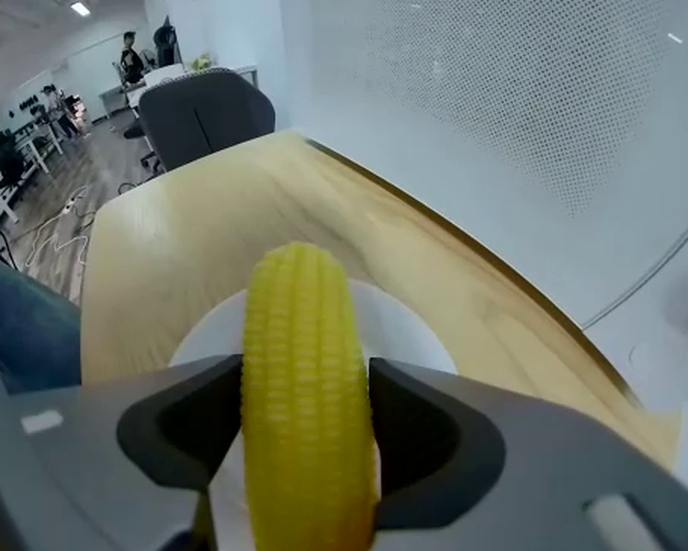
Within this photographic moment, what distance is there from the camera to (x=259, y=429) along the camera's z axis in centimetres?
7.3

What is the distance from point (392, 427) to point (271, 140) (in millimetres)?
358

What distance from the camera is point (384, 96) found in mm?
145

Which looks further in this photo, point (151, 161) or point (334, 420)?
point (151, 161)

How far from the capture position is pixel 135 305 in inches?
5.14

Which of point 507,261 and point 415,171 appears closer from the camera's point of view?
point 507,261

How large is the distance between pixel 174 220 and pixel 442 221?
0.833 feet

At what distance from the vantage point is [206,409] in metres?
0.06

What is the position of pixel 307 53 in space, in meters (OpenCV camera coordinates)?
(-0.029, -0.221, 0.166)

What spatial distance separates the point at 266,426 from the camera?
0.239 ft

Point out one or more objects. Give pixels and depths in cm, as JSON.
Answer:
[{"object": "corn cob", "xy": [306, 371], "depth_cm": 7.9}, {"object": "plate", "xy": [387, 329], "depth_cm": 12.9}]

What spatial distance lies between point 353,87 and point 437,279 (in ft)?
0.56

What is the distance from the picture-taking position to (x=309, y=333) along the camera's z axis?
8.3 cm

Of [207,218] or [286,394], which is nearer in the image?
[286,394]

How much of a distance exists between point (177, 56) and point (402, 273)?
266.9cm

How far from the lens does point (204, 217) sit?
0.19 metres

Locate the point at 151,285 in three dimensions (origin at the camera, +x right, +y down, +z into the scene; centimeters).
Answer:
(-14.8, 1.1, 14.1)

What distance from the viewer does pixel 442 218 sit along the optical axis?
0.19 metres
